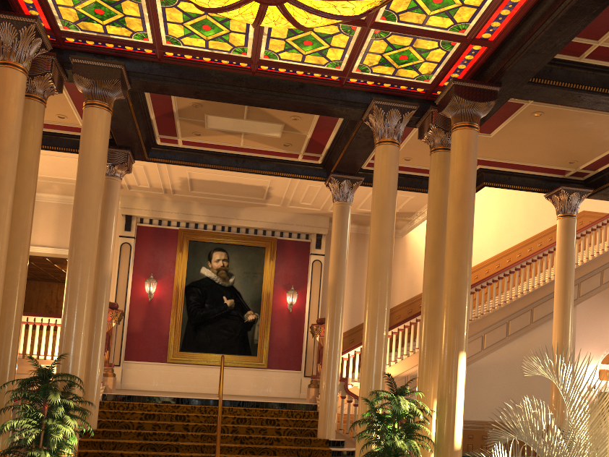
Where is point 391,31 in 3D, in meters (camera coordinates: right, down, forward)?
(1.01, -2.29, 7.87)

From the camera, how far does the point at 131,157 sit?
11919 millimetres

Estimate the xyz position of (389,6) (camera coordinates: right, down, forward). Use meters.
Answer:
(0.93, -2.44, 7.51)

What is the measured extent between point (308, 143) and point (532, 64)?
4.65 metres

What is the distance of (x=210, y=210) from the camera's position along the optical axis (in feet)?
53.8

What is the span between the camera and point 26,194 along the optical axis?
8.25 m

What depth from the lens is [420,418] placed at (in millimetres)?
8306

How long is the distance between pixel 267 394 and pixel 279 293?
267 cm

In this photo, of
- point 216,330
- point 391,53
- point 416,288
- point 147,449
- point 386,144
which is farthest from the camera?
point 416,288

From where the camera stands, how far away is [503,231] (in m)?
18.1

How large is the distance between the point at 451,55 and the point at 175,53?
3615 mm

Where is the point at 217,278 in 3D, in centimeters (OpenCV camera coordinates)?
(-224, 129, 1639)

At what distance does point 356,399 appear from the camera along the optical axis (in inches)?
449

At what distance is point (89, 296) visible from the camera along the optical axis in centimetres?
809

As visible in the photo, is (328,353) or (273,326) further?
(273,326)

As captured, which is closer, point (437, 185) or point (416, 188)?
point (437, 185)

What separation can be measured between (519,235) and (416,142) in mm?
8283

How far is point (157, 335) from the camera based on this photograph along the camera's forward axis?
52.0 ft

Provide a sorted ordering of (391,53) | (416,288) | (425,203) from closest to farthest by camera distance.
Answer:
(391,53) → (425,203) → (416,288)

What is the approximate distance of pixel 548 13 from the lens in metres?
7.08

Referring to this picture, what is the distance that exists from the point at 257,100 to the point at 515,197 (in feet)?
37.1

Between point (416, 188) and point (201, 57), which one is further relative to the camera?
point (416, 188)

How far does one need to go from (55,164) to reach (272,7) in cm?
905
